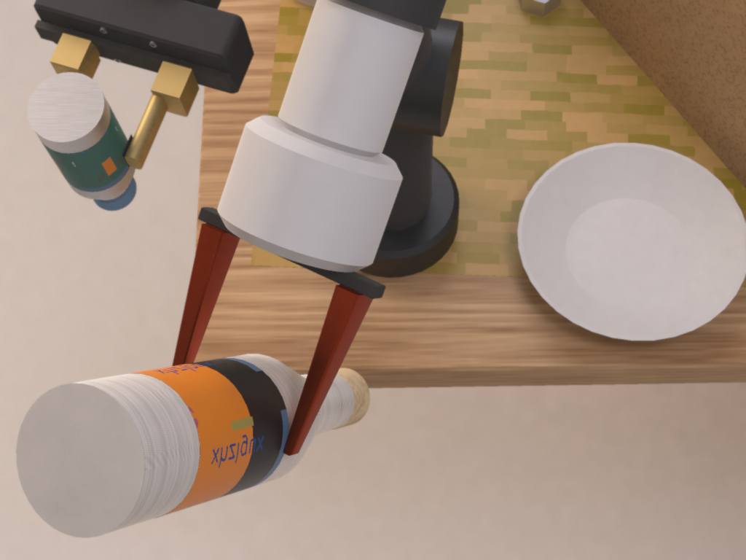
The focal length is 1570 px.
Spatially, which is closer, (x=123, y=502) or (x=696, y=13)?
(x=123, y=502)

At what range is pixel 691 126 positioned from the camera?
47.30 inches

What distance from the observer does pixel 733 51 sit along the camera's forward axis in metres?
1.09

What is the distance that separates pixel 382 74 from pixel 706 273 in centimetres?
53.4

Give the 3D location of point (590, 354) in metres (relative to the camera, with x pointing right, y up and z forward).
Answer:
(0.154, -0.053, 1.108)

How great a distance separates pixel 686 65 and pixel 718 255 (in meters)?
0.15

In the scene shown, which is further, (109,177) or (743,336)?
(743,336)

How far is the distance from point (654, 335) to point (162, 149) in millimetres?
1291

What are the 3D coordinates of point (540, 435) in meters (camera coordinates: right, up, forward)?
(0.216, -0.201, 2.026)

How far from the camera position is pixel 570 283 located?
3.702 ft

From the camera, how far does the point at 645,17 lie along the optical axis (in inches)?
46.63

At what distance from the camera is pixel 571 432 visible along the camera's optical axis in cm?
202.7

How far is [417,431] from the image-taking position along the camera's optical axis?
2032 mm

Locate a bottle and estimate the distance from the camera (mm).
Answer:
(83, 138), 908 mm

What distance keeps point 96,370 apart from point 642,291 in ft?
3.66

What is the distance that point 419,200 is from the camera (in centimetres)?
110.0

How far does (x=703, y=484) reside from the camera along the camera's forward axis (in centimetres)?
198.9

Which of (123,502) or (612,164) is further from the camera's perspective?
(612,164)
